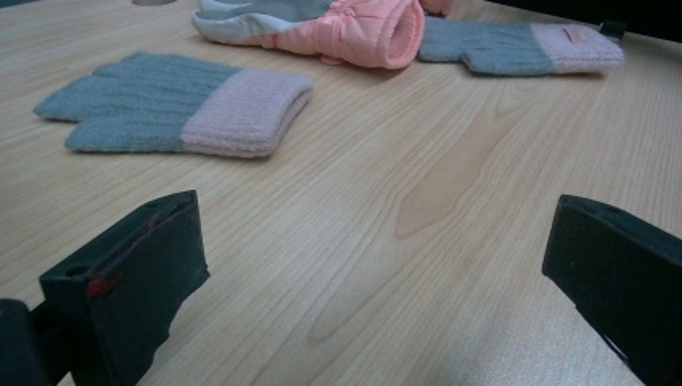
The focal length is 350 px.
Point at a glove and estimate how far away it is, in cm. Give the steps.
Location: (156, 102)
Endpoints: (47, 99), (300, 109)
Size in pixels = sqrt((300 - 47)^2 + (109 - 99)^2) = 253 px
Physical size: about 15.6 cm
Depth = focal length * physical size / size in pixels = 350 * 15.6 / 253 = 21.6 cm
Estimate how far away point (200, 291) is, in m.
0.132
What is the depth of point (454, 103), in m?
0.240
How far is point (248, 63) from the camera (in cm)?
27.6
